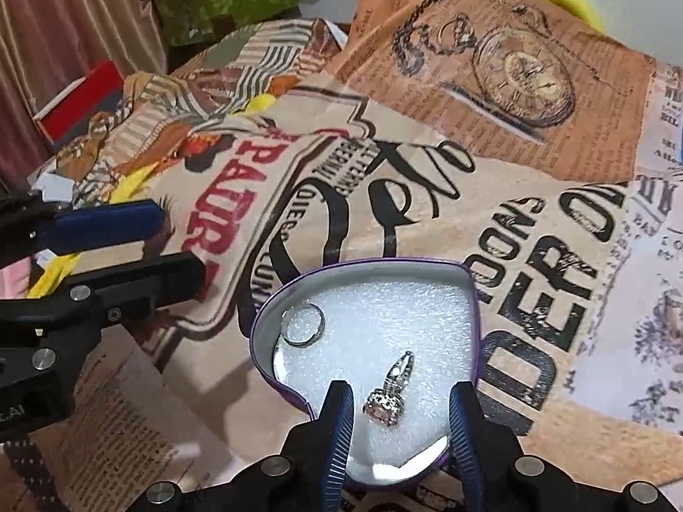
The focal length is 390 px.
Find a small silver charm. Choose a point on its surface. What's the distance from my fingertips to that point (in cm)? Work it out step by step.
Where the fingertips would meet: pixel (398, 405), depth ≈ 12.9 cm
Small silver charm: pixel (385, 406), depth ≈ 14.9 cm
Forward = object depth - fingertip depth = 14.9 - 12.9 = 2.0 cm
Right of the fingertips ≈ -0.5 cm
Down from the fingertips ≈ 0.6 cm
Straight-line distance = √(forward² + right² + down²) = √(2.0² + (-0.5)² + 0.6²) = 2.1 cm
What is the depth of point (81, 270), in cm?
23.9
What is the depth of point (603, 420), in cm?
15.4
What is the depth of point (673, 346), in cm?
16.6
